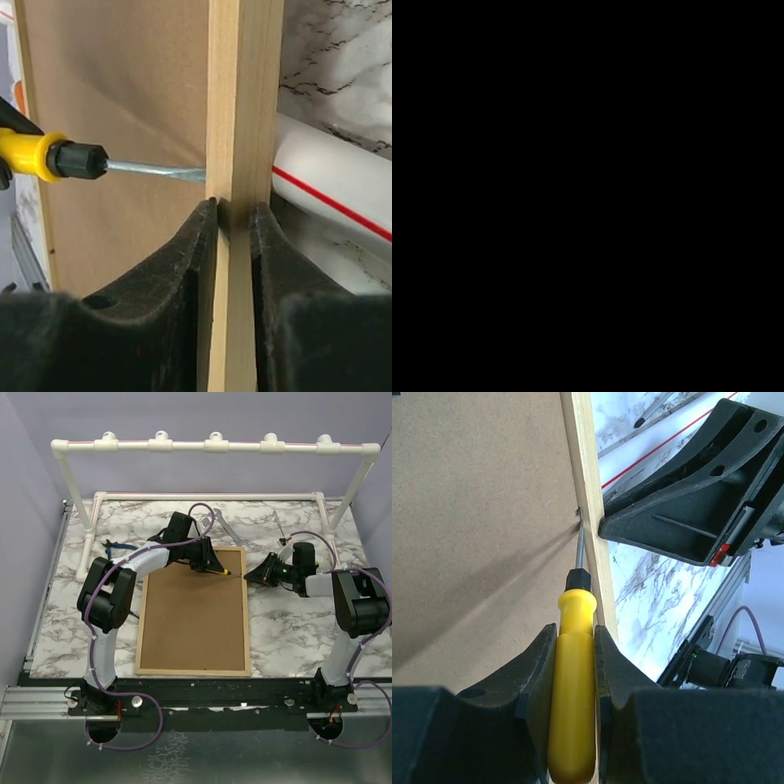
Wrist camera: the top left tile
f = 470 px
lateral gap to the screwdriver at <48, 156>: 71 mm to the left
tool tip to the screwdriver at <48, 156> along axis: 31 mm
